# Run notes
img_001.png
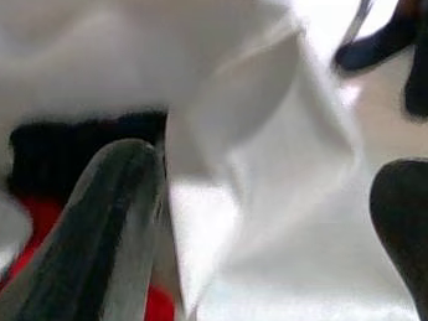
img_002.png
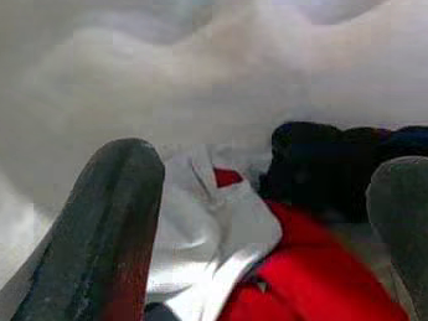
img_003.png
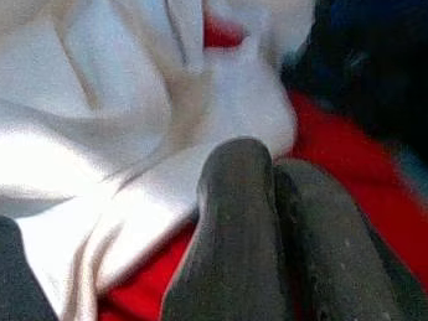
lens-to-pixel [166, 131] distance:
8.4 inches
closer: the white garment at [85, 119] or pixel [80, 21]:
The white garment at [85, 119]
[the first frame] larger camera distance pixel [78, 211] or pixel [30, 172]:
Pixel [30, 172]
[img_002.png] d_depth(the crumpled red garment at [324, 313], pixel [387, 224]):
9.7 inches
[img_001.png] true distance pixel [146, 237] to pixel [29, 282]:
1.0 inches
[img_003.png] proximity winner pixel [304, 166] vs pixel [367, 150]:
Pixel [304, 166]
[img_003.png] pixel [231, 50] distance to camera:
9.9 inches
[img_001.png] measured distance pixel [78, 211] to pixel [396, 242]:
2.2 inches
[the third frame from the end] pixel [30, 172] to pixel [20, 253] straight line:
3.1 inches
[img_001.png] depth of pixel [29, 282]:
2.5 inches
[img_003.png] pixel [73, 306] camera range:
7.2 inches
